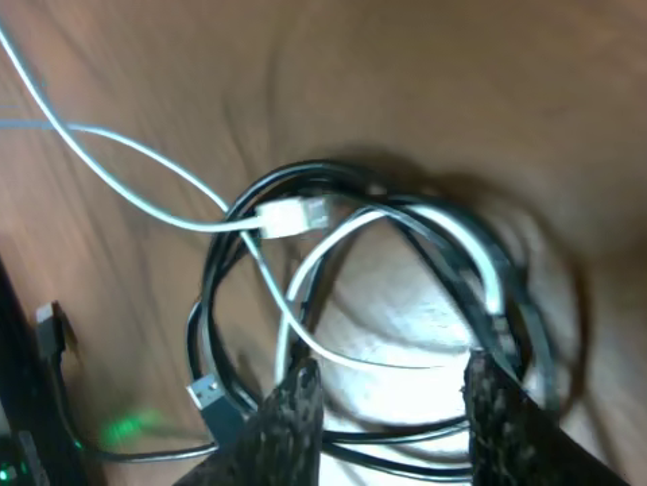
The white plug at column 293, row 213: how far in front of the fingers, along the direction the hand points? around 0.089 m
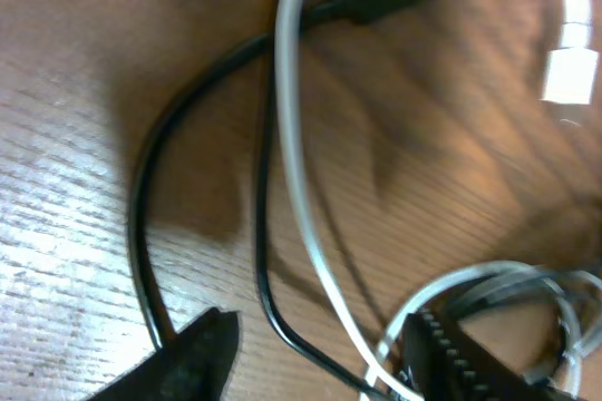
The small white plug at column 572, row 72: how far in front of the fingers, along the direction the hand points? around 0.080 m
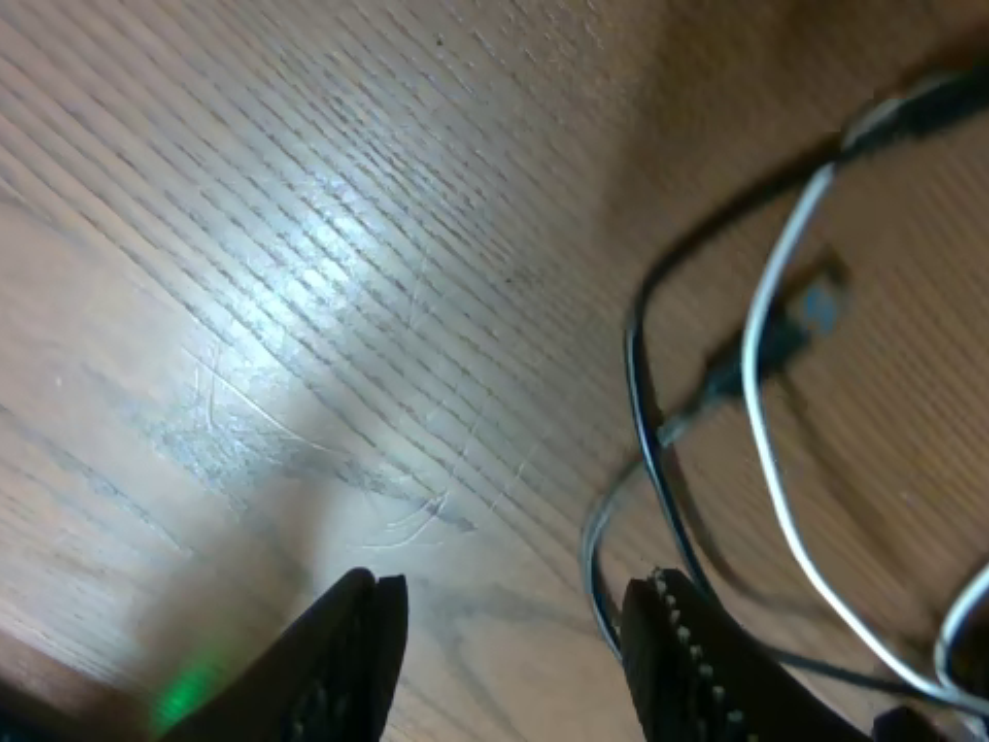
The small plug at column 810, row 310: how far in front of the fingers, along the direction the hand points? around 0.096 m
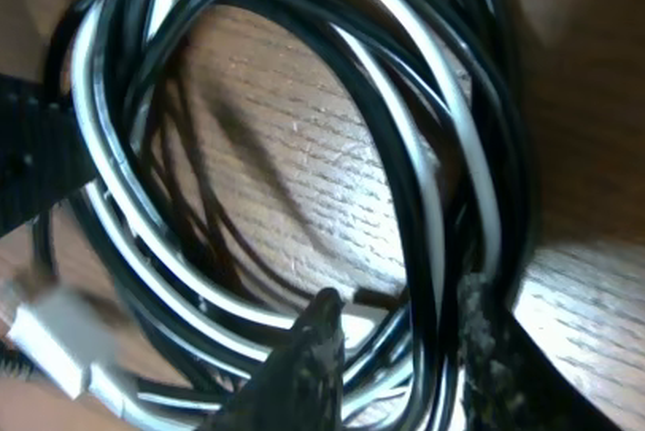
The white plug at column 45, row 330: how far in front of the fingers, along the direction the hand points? around 0.046 m
